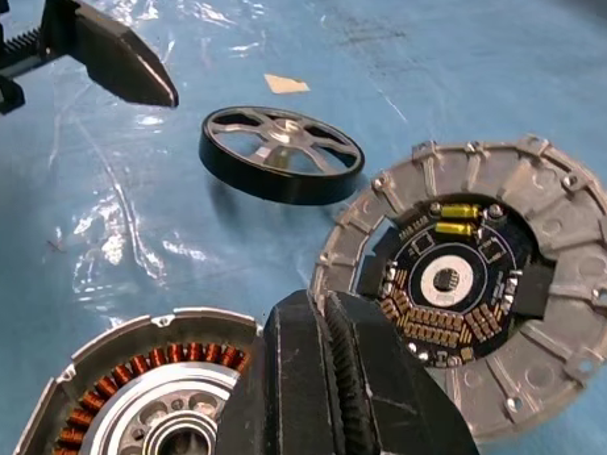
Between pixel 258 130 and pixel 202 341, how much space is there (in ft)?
0.425

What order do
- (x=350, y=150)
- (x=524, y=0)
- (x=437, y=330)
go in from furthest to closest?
(x=524, y=0) > (x=350, y=150) > (x=437, y=330)

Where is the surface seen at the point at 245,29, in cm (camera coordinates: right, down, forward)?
(-4.7, -15.9, 42.3)

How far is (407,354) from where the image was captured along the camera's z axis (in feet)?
0.252

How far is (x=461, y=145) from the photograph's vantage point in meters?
0.169

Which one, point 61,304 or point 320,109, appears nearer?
point 61,304

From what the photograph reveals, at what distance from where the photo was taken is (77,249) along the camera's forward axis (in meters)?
0.238

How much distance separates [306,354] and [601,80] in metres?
0.391

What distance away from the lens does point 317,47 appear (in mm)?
405

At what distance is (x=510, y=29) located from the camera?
1.455ft

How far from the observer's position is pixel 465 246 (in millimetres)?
158

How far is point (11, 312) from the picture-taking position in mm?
210

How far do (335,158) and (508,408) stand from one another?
16.8 centimetres

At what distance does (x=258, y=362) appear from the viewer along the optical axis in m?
0.076

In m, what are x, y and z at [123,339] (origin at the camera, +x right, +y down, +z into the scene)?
(-0.060, 0.038, 0.167)

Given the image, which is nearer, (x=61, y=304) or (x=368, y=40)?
(x=61, y=304)

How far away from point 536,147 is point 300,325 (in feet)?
0.343

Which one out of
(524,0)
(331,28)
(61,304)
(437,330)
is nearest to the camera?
(437,330)

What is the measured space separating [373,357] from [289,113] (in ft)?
0.791

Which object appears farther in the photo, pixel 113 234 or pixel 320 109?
pixel 320 109

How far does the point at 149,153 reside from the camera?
0.296 metres

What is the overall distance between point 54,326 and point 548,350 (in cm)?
18.1

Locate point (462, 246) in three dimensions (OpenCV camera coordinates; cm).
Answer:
(4.7, 0.6, 15.9)
